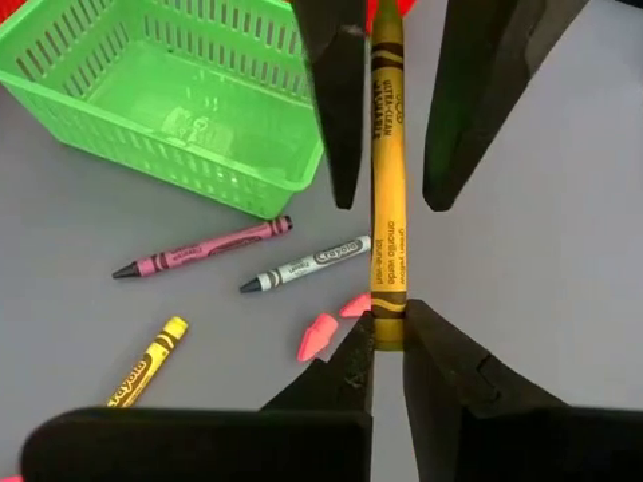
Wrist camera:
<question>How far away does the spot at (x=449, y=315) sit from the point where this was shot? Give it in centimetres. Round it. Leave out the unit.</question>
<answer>24</answer>
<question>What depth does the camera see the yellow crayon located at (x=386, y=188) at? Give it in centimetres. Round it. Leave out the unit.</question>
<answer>10</answer>
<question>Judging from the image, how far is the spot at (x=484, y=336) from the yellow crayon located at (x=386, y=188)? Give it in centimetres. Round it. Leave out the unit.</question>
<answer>16</answer>
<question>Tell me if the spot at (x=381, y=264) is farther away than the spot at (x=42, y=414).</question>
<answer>nope</answer>
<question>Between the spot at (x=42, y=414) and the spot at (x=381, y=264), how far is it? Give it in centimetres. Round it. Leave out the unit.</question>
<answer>17</answer>
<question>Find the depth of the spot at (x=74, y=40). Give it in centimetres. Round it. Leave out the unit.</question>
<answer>23</answer>
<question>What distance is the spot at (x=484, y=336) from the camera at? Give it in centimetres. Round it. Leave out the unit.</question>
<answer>23</answer>
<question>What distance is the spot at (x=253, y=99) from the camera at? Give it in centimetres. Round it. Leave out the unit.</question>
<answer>27</answer>
